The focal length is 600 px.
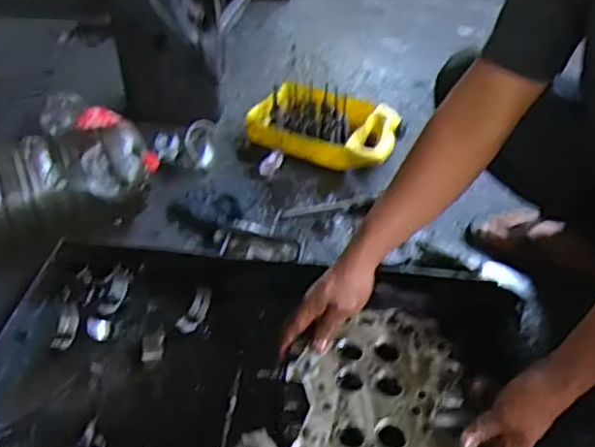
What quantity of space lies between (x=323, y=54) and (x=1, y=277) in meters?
0.98

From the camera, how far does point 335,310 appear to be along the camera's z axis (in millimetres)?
691

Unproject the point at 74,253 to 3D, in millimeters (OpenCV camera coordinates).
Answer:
(-362, 49, 972)

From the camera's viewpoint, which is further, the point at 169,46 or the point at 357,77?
the point at 357,77

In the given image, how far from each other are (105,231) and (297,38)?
0.89 meters

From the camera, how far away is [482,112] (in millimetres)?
699

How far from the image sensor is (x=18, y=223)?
95.4 cm

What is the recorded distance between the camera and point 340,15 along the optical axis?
5.932 ft

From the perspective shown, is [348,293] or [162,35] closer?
[348,293]

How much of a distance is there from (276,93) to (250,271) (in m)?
0.47

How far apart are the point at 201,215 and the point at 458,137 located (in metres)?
0.52

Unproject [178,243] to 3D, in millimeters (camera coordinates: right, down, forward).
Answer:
(-200, 34, 1013)

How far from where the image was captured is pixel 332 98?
1230mm

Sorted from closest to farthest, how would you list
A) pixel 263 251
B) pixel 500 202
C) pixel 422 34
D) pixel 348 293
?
pixel 348 293, pixel 263 251, pixel 500 202, pixel 422 34

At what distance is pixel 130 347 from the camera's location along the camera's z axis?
32.46 inches

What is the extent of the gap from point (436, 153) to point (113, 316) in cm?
51.5

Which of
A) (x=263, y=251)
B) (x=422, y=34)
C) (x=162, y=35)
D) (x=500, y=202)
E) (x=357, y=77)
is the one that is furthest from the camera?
(x=422, y=34)

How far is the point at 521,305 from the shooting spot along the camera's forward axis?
3.043ft

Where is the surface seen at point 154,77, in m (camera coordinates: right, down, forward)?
(-0.291, -0.298, 1.219)

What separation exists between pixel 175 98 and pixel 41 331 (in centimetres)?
54.8

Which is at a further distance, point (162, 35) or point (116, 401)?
point (162, 35)

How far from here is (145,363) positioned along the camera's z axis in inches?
31.74

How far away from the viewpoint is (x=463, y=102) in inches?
27.46
